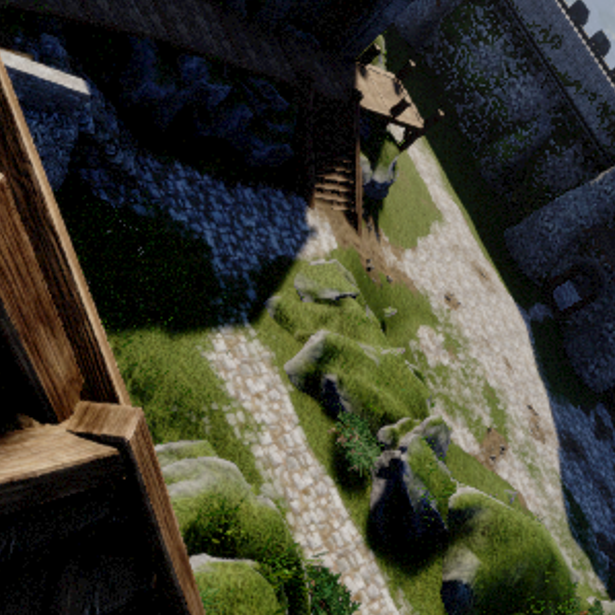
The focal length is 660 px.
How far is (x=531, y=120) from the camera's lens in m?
45.8

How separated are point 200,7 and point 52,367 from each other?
918 inches

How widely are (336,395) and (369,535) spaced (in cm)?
396

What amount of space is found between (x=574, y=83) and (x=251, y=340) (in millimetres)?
35694

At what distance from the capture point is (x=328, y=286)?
21.8 metres

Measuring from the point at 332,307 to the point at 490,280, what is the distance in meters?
19.0

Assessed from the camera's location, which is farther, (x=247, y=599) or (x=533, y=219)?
(x=533, y=219)

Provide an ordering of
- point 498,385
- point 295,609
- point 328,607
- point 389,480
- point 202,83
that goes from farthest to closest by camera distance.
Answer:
point 498,385
point 202,83
point 389,480
point 328,607
point 295,609

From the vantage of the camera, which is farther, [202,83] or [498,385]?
[498,385]

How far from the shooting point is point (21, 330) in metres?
1.33

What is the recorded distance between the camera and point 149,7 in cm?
2015

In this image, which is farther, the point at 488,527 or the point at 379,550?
the point at 488,527

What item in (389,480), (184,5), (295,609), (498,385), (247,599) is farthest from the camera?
(498,385)

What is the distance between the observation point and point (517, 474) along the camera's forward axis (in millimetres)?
28695

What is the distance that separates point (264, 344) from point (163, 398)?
154 inches

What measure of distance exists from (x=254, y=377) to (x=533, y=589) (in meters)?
10.8

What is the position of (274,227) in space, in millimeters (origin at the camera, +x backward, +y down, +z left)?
(-22341, -2687, 1035)

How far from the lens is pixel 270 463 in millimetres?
16424

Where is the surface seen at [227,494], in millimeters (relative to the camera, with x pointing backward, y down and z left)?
(-12154, 3426, 1424)

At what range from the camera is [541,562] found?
19.8m

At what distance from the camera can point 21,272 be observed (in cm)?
132

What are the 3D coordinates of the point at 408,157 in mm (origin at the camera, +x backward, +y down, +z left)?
(-38923, -8926, -6109)

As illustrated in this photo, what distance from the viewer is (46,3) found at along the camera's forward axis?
670 inches
